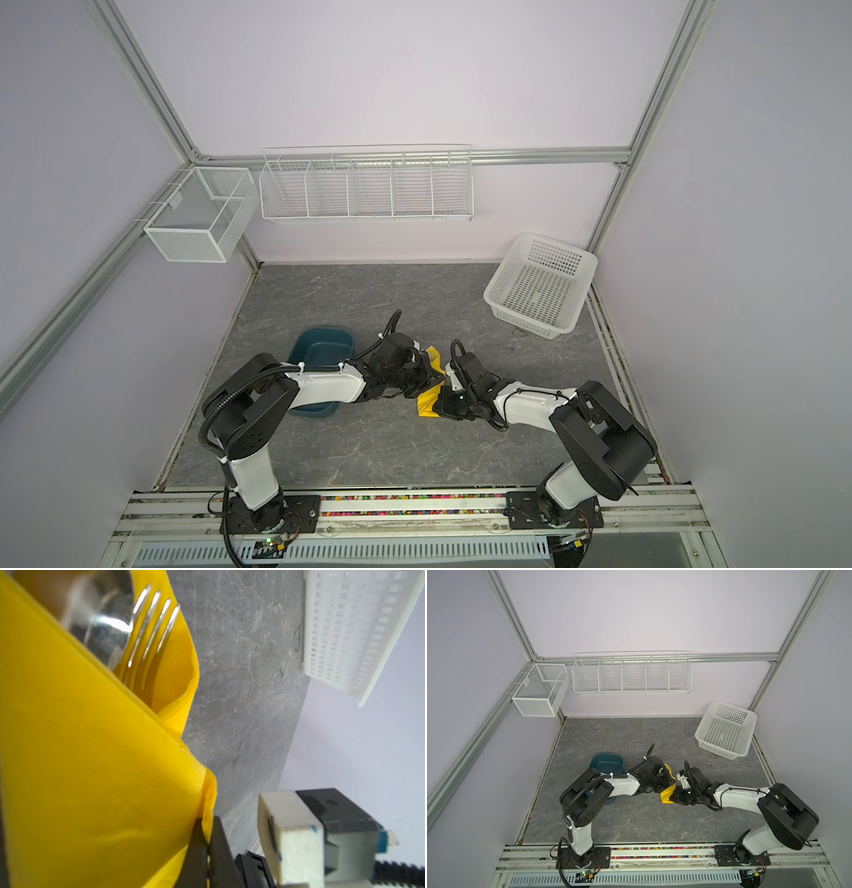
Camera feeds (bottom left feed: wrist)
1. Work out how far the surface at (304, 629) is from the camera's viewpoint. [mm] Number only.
293
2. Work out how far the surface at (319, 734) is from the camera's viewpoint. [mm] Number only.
537
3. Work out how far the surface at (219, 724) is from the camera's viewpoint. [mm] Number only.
158
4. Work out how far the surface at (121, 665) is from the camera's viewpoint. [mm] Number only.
73
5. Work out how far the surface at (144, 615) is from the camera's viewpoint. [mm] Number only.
75
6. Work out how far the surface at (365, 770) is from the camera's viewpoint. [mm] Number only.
505
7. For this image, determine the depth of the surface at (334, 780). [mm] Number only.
542
